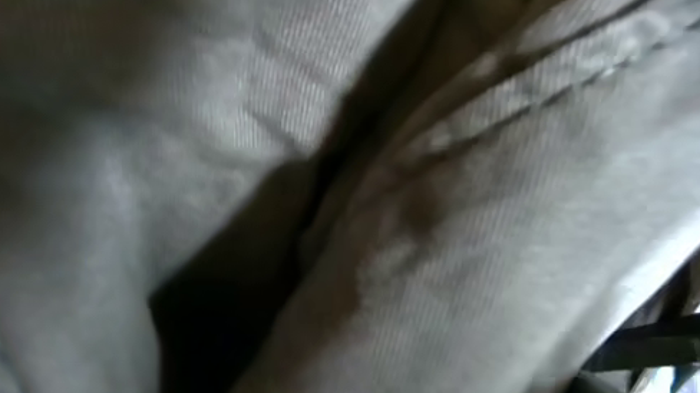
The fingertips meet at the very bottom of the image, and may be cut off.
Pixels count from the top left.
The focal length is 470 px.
> Operator question: how far should I jog the arm left/right and up/down to center on the grey garment at pixel (551, 119) (m)?
Translate 0.026 metres to the right and 0.056 metres up.
